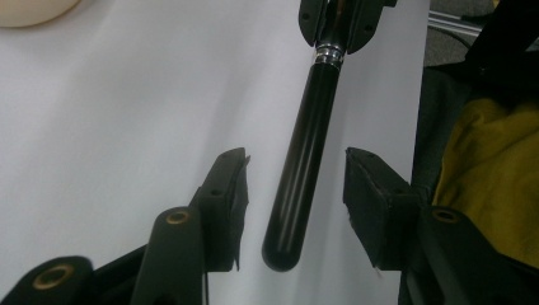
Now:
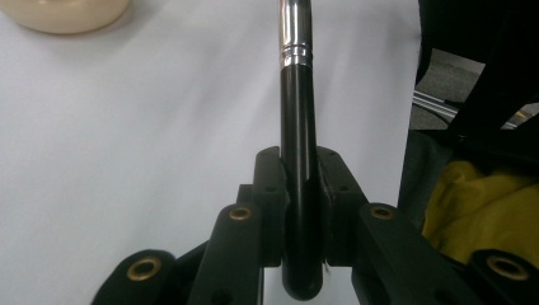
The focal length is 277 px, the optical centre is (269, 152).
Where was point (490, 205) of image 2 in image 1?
[511, 147]
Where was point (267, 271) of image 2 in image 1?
hidden
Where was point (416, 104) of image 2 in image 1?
[429, 27]
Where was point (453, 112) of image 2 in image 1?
[471, 29]
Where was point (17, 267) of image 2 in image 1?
hidden
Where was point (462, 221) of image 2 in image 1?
[480, 168]
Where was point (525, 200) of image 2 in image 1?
out of view
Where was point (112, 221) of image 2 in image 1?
[127, 225]
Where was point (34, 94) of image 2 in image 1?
[18, 102]
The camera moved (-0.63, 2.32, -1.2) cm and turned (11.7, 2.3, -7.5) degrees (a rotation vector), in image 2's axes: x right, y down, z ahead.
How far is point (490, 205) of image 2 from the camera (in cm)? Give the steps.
In image 1: (511, 147)
Lens distortion: small
Corrected for the turn = (511, 147) rotated by (-11.7, -2.3, 7.5) degrees = (494, 234)
Disparity in y = 234 - 205 = 29 px
Pixels from centre = 234 - 152 = 82 px
Depth = (focal length × move down - pixels from centre × move ahead) / disparity = (277 × 2.32 - 82 × (-1.2)) / 29 = (642.64 - (-98.4)) / 29 = 741.04 / 29 = 25.6 cm
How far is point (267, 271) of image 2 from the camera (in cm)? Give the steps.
In image 1: hidden, so can't triangulate
Estimated depth ≈ 16.0 cm
